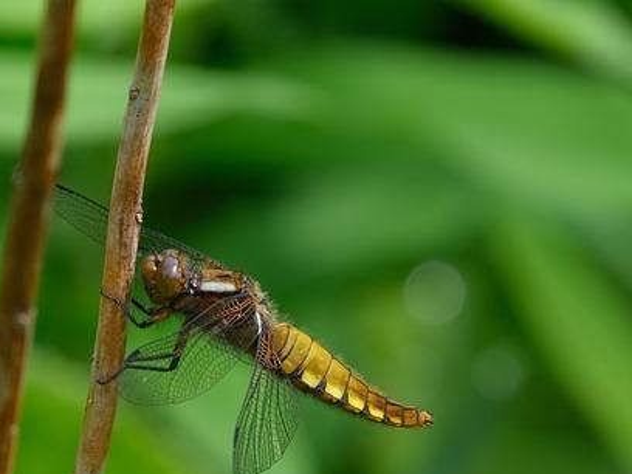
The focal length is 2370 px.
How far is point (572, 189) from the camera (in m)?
0.423
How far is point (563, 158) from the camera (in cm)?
43.9
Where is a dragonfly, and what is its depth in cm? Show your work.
Location: (225, 344)
Opposite edges: (54, 214), (429, 425)
Apparent span = sqrt((429 - 54)^2 + (425 - 214)^2) = 430 px
Physical span ≈ 5.3 cm
Distance = focal length * physical span / apparent span = 2370 * 5.3 / 430 = 29.2 cm
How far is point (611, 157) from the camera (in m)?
0.439
